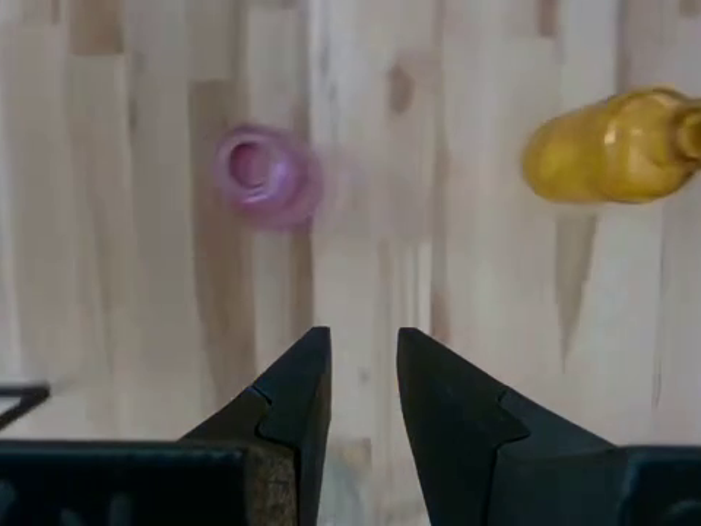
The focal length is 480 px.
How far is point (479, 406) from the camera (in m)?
0.069
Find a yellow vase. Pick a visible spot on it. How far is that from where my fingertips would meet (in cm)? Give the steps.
Where the fingertips would meet: pixel (371, 350), depth ≈ 11.0 cm
Yellow vase: pixel (624, 148), depth ≈ 25.1 cm
Forward = object depth − fingertip depth = 25.1 − 11.0 = 14.1 cm
Right of the fingertips ≈ 14.9 cm
Down from the fingertips ≈ -8.3 cm
Total distance = √(forward² + right² + down²) = √(14.1² + 14.9² + (-8.3)²) = 22.1 cm
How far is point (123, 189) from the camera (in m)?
0.345
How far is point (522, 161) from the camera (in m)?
0.348
